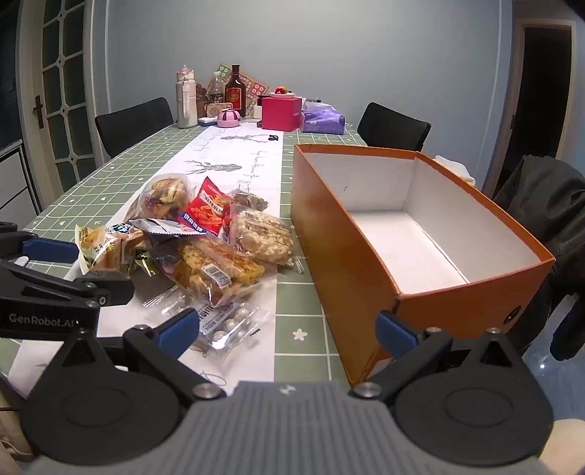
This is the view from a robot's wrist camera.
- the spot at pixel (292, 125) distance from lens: 0.894 m
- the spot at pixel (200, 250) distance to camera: 0.271 m
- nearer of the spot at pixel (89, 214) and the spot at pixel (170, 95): The spot at pixel (89, 214)
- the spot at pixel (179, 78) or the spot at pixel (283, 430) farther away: The spot at pixel (179, 78)
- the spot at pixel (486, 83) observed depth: 0.935 m
